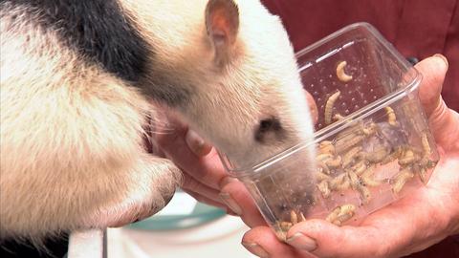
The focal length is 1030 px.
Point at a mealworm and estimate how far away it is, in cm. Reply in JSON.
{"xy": [330, 107], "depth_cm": 75.6}
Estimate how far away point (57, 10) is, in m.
0.612
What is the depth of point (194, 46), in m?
0.658
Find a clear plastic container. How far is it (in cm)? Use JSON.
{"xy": [349, 136], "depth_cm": 67.7}
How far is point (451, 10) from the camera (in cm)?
78.5
